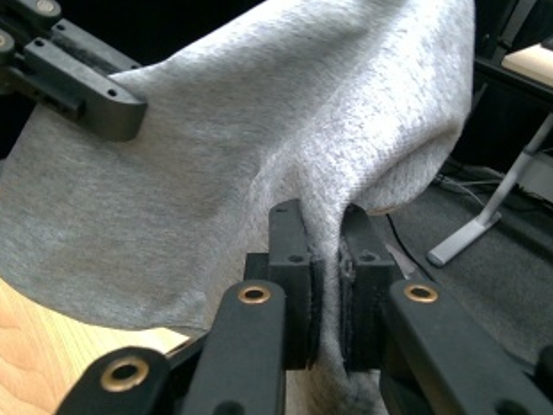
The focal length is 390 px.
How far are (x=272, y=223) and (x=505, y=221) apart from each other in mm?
1895

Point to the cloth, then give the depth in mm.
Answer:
(262, 143), 161 mm

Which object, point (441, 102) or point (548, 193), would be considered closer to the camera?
point (441, 102)

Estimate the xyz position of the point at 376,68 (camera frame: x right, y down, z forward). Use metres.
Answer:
(0.029, -0.040, 0.110)

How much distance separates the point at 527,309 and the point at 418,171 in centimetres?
151.3

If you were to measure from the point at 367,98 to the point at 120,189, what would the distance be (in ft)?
0.40

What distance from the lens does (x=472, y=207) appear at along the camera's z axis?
1726 millimetres

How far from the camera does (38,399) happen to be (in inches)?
13.06

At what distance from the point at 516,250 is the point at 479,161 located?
0.53 meters

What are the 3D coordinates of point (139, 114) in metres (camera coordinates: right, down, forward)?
(-0.054, -0.037, 0.154)

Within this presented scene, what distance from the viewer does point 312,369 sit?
8.9 centimetres

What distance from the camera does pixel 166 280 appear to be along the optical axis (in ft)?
0.62

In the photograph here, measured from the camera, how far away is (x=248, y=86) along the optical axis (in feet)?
0.50

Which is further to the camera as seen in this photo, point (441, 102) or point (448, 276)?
point (448, 276)

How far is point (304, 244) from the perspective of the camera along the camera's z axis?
84 mm

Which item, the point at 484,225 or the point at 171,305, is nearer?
the point at 171,305

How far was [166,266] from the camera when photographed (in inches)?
7.40

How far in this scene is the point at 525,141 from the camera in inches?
68.01
